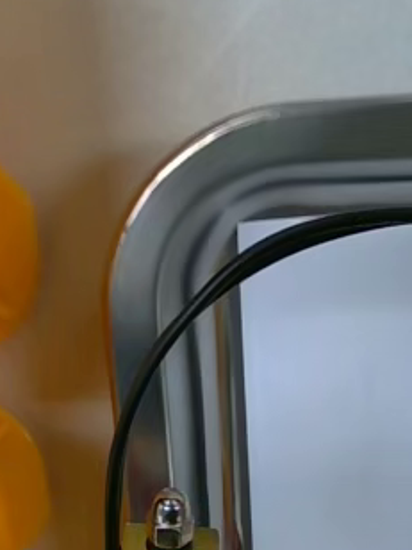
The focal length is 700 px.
does the camera sit more than 9 cm from the shiny metal tray at column 343, row 131
Reply YES or NO.
YES
From this vantage point, how far off is the surface at column 98, row 443?
17.9 cm
Estimate the real-world distance between the surface at column 81, row 108 and the shiny metal tray at column 343, row 131.
6.2 cm
What depth would a depth sensor at the camera report for the surface at column 27, row 240?
16.4 cm
Estimate the real-world distance between the surface at column 320, row 290 and the surface at column 98, row 443.
6.9 cm
Give the 3D distance separating the surface at column 32, row 118 and the surface at column 318, row 293.
7.9 cm
So how far away from us is the surface at column 318, row 293 in this picture?
16.9 cm
